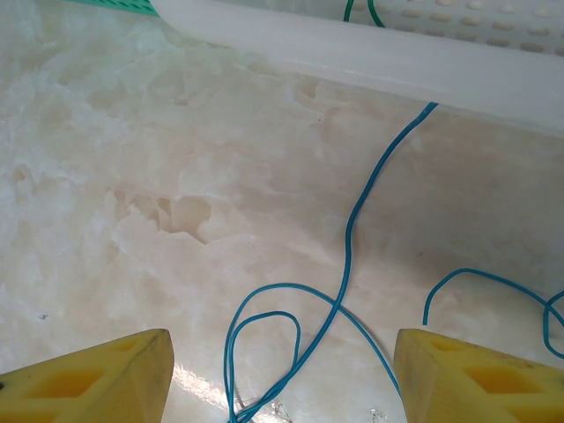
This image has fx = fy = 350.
What forward distance along the gripper's axis separates the fingertips from the white basket located at (506,74) in centimetres? 2.0 cm
Is the white basket located at (506,74) on the left or right of the gripper as seen in the photo? right
How far vertically does the white basket located at (506,74) sit from the gripper's forward line, in the gripper's own frame in centimetres? up: 6.7 cm
